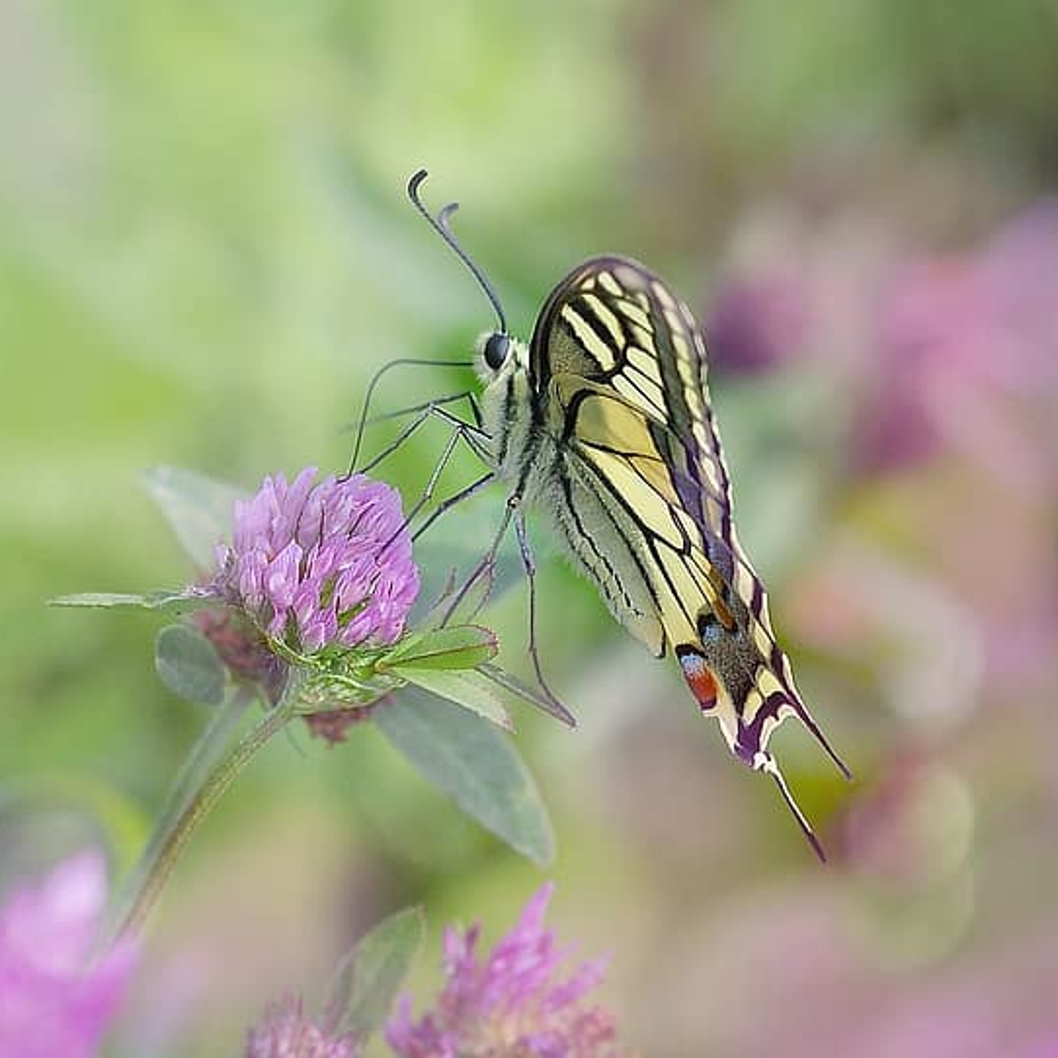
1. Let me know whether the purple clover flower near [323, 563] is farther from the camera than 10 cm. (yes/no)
Yes
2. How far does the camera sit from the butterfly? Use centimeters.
30.0 cm
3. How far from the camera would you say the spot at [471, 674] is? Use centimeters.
24.8 cm
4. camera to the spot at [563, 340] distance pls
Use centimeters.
29.9 cm
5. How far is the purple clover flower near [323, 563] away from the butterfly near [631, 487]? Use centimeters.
6.2 cm
